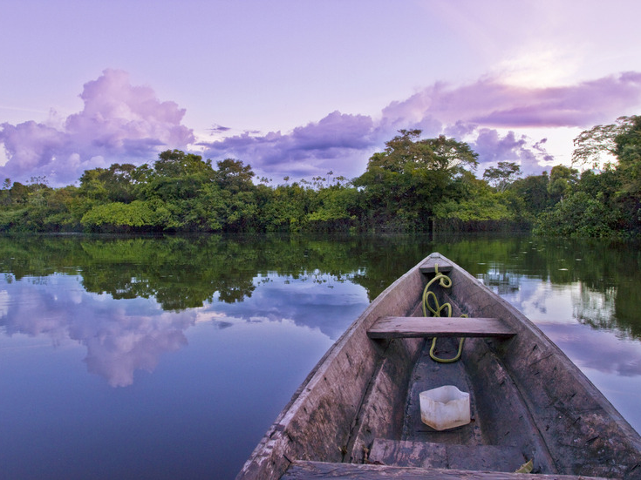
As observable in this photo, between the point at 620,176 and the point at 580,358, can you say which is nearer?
the point at 580,358

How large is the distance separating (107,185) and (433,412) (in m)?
31.8

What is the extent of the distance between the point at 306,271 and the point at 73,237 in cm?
1887

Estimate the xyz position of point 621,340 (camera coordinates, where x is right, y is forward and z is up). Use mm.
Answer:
(2376, 3751, -795)

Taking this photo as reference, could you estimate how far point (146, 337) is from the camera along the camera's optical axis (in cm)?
375

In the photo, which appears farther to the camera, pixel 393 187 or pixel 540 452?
pixel 393 187

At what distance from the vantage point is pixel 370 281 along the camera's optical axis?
6857 mm

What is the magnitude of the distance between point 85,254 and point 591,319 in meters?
11.3

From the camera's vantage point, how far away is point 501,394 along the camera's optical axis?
2221mm

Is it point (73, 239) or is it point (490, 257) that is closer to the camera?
point (490, 257)

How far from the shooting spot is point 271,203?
27.3 m

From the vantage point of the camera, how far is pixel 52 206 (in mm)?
30764

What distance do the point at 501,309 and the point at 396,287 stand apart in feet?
2.86

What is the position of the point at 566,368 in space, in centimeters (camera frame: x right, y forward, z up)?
(98, 188, -51)

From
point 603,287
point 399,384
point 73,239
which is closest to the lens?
point 399,384

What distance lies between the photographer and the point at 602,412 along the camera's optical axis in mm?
1527

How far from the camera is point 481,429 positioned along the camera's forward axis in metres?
2.11

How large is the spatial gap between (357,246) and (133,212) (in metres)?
17.3

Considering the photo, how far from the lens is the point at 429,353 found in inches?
119

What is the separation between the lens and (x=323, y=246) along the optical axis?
48.9 feet

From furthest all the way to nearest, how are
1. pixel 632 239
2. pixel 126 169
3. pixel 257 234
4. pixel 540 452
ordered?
pixel 126 169, pixel 257 234, pixel 632 239, pixel 540 452

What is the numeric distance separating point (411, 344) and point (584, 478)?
6.19ft

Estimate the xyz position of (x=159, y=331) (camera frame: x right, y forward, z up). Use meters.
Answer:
(-1.44, 3.93, -0.82)
